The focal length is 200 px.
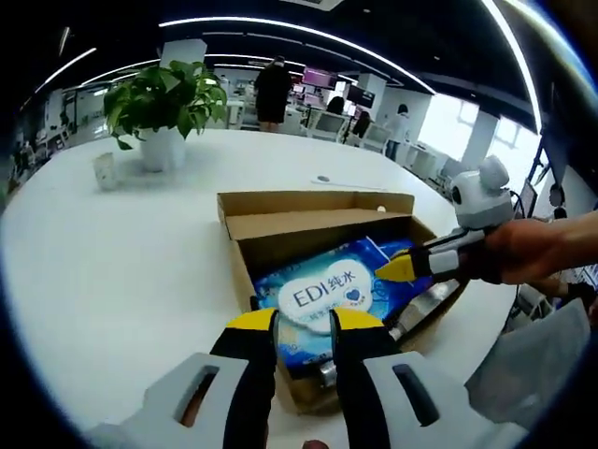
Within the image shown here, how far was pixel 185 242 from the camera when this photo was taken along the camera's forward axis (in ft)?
0.867

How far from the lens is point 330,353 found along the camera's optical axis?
156 mm

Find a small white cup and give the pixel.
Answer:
(105, 169)

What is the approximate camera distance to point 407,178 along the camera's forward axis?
895 mm

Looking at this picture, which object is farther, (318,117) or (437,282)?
(318,117)

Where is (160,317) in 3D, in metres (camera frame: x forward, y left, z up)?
(0.162, 0.169, -0.110)

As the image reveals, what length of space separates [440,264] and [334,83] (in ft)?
12.144

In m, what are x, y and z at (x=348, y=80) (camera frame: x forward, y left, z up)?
(5.795, -1.543, 5.207)

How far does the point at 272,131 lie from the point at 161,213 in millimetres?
2721

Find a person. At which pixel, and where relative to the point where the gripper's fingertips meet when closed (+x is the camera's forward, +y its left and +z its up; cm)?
(273, 89), offset (208.8, 44.1, 185.2)

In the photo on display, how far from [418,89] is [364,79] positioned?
182.8cm

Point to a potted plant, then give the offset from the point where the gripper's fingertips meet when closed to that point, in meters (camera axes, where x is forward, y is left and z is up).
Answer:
(163, 108), offset (0.168, 0.308, 0.300)

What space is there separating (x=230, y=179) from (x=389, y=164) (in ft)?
2.984

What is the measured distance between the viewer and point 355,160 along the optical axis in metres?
0.881

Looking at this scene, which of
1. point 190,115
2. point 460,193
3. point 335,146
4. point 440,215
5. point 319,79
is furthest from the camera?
point 319,79

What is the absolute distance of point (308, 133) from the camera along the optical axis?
251.2cm

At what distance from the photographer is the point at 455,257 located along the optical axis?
6.07 inches

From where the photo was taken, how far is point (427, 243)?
214 millimetres

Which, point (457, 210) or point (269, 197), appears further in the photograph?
point (269, 197)

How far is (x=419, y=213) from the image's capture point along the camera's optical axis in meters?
0.556
